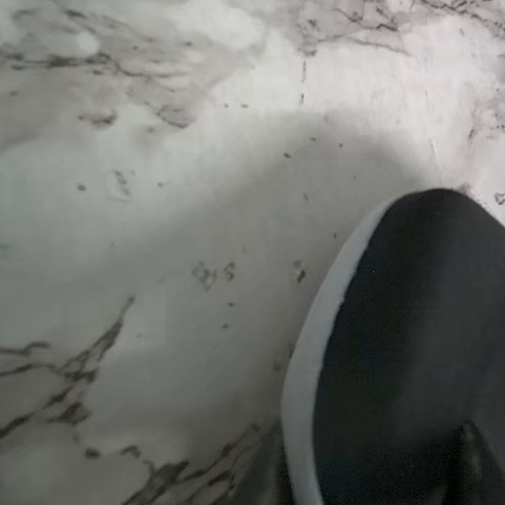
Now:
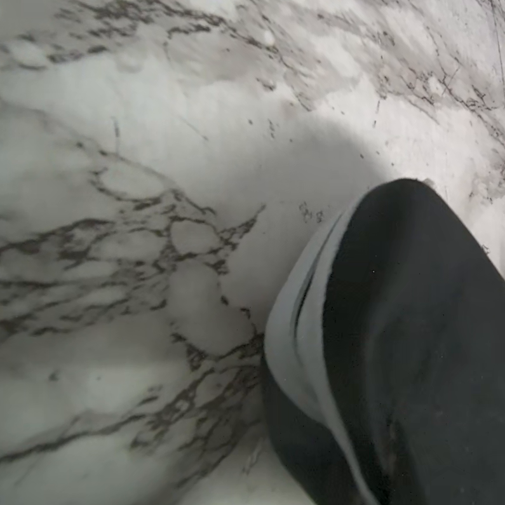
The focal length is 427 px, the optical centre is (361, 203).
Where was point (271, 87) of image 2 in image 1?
[108, 120]
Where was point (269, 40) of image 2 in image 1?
[89, 46]
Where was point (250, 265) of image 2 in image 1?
[128, 387]
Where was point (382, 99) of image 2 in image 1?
[309, 57]
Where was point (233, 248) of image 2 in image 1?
[90, 378]
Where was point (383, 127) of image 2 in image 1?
[317, 98]
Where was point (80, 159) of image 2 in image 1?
out of view
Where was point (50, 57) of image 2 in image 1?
out of view
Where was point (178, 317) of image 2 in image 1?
out of view
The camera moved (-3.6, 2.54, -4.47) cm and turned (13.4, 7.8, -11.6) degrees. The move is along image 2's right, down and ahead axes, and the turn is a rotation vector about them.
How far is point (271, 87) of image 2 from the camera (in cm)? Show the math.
Same point in image 1: (108, 120)
Lens distortion: small, but non-square pixels can throw off triangulation
Estimated depth ≈ 13.1 cm
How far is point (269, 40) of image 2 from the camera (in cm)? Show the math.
Same point in image 1: (89, 46)
Lens distortion: small, but non-square pixels can throw off triangulation
Estimated depth ≈ 13.4 cm
